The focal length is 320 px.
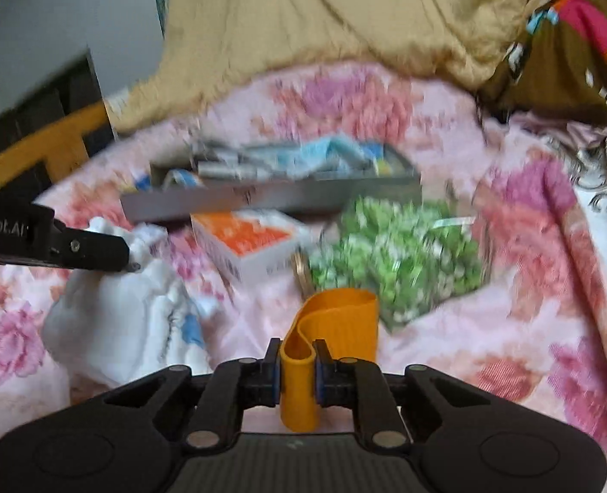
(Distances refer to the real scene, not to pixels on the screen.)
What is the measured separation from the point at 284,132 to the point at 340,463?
630 millimetres

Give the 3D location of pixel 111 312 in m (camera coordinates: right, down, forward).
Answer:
(-0.096, 0.032, 0.136)

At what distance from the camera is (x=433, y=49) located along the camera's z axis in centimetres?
52.1

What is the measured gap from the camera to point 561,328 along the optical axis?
0.186 meters

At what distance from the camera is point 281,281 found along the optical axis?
0.956 ft

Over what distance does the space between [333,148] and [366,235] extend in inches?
4.52

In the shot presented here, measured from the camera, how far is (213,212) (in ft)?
1.127

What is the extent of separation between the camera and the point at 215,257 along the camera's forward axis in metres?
0.316

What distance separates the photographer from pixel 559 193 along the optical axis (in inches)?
10.87

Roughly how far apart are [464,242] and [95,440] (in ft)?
0.818

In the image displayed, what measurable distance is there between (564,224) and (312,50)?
2.132 ft

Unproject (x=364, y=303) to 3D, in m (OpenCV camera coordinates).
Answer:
(0.033, 0.031, 0.171)

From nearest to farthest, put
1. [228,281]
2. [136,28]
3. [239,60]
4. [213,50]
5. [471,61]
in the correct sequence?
[228,281] < [471,61] < [239,60] < [213,50] < [136,28]

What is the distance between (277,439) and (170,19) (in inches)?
51.62

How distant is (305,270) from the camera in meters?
0.263

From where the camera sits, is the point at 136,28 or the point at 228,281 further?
the point at 136,28

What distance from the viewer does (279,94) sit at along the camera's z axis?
0.656 meters

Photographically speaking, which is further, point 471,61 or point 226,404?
point 471,61

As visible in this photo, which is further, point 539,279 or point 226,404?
point 539,279

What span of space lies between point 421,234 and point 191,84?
820mm

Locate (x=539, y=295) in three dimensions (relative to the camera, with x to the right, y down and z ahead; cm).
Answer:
(19.8, 3.6, 21.0)

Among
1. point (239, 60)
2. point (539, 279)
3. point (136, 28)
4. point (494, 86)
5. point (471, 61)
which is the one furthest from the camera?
point (136, 28)

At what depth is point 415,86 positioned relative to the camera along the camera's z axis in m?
0.592
